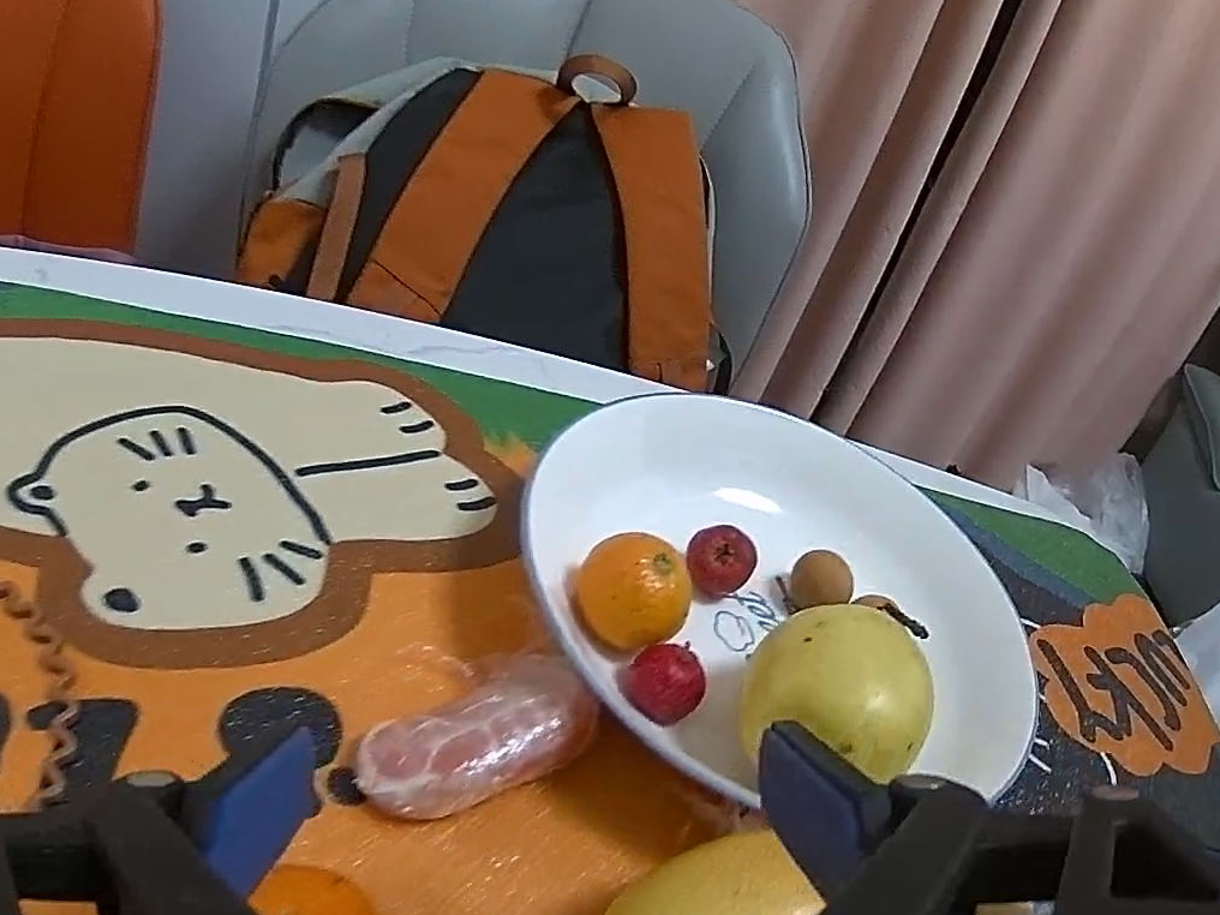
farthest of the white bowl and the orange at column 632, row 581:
the white bowl
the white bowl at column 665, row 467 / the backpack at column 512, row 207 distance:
14 inches
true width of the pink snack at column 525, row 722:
1 inch
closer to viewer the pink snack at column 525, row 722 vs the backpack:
the pink snack
